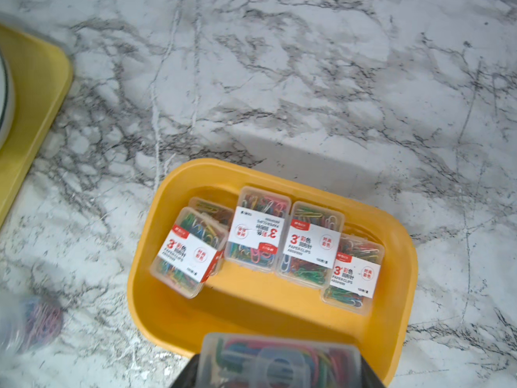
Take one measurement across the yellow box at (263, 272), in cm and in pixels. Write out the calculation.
Real span ≈ 24.6 cm
Opposite edges: (139, 243), (411, 308)
Span in pixels = √((411 - 139)² + (308 - 243)²) = 280 px
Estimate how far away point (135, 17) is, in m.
0.337
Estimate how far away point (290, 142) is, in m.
0.313
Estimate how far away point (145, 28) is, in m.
0.335
